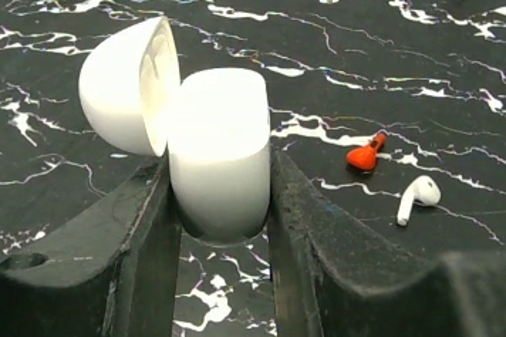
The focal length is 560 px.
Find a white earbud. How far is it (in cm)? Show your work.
Pixel: (422, 189)
Edges: (398, 211), (435, 185)
Size in pixels = sqrt((435 - 398)^2 + (211 - 185)^2) = 45 px
Real size: about 2.6 cm
Distance = focal length * real size / size in pixels = 560 * 2.6 / 45 = 32.4 cm
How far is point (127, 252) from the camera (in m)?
0.085
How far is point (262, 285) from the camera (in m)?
0.278
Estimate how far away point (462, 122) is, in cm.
35.4
